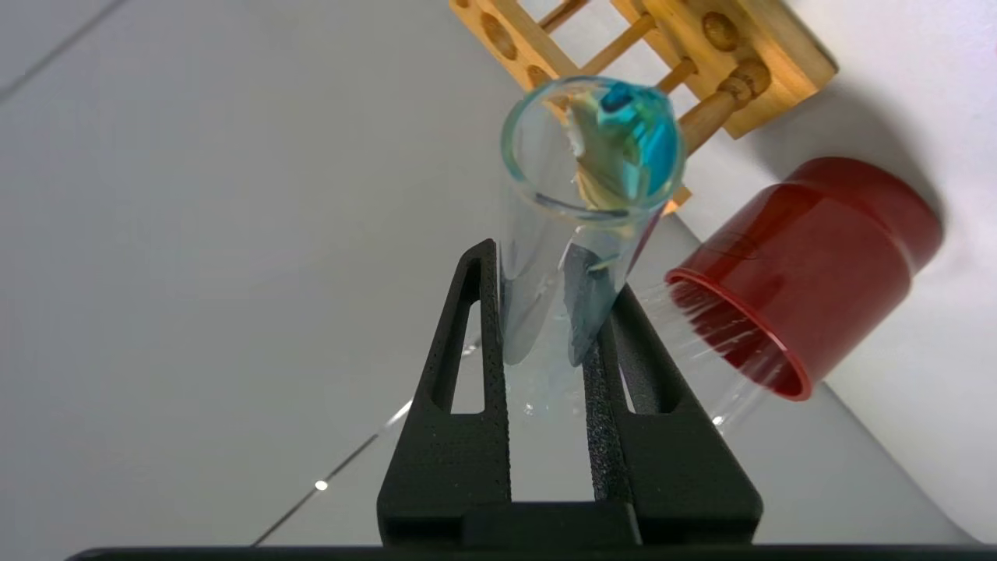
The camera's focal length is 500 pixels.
I'd like the real length of the red cup, please. Measure in cm. Reply in plain English.

11.4 cm, roughly.

Tell me how wide the red cup is. Measure in cm. Reply in plain English.

About 7.5 cm across.

